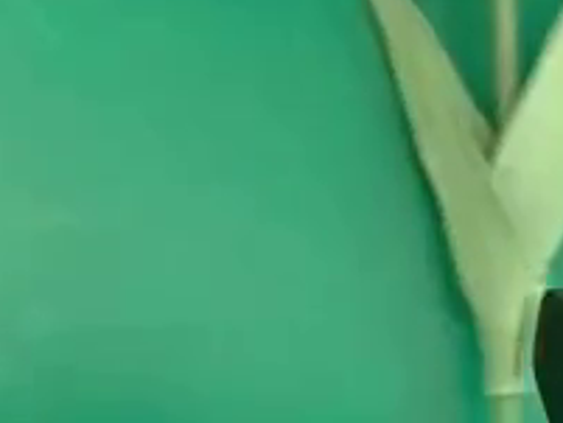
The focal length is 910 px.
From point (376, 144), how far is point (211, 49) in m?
0.041

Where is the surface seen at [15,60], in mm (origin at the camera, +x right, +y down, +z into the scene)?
(-58, -33, 190)

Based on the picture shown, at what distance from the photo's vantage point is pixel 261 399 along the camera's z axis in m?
0.179

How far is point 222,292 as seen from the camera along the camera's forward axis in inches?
7.22

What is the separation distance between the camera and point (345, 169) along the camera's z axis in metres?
0.194

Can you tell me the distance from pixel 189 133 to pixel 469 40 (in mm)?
65

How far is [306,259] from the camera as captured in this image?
0.188m

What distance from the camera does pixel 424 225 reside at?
19.3 centimetres

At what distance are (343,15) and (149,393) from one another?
9.2 centimetres

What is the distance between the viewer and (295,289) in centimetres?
18.6

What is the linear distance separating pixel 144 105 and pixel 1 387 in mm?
65

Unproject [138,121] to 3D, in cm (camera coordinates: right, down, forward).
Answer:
(-3.1, -1.9, 19.0)

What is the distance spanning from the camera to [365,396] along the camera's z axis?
0.182 metres

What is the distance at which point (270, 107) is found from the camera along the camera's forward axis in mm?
195

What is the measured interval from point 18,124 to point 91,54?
0.87 inches

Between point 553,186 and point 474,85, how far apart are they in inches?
1.09

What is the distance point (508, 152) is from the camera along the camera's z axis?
191 mm

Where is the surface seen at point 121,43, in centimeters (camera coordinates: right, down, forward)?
(-3.5, -3.7, 19.4)
